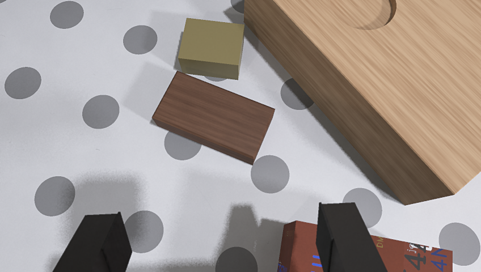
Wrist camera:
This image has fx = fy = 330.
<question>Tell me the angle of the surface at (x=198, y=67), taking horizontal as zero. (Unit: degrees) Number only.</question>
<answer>90</answer>
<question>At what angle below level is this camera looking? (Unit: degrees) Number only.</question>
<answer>72</answer>
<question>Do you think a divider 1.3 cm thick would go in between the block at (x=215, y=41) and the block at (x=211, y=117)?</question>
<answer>No</answer>
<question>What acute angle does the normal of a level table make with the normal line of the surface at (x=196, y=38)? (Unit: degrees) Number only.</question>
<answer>0</answer>
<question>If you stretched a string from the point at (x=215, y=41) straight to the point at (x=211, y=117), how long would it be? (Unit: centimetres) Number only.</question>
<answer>5.2</answer>
